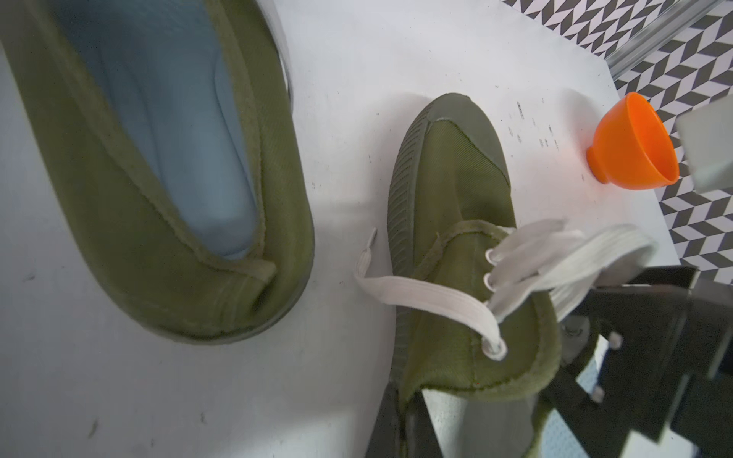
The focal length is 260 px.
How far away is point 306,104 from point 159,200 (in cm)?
11.0

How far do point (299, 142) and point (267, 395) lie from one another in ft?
0.447

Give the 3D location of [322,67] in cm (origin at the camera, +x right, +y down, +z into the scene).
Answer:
(-4.2, -11.9, 19.1)

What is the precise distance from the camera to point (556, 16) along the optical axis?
0.418 meters

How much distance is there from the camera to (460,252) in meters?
0.116

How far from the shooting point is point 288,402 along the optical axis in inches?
5.08

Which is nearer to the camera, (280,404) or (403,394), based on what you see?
(403,394)

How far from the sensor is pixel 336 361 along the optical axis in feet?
0.471

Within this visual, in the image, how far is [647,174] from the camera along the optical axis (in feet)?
0.940

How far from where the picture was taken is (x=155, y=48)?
0.400 ft

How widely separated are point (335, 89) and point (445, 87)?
0.121 m

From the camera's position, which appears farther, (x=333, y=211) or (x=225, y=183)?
(x=333, y=211)

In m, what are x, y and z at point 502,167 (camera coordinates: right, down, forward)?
(0.094, -0.050, 0.194)

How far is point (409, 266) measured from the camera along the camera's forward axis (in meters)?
0.137

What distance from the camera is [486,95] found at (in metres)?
0.284

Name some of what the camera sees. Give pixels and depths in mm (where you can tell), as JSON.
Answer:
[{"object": "blue insole", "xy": [170, 138], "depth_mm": 116}, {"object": "green fabric", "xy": [435, 370]}]

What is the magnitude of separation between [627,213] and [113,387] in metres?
0.538

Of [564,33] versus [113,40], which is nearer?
[113,40]
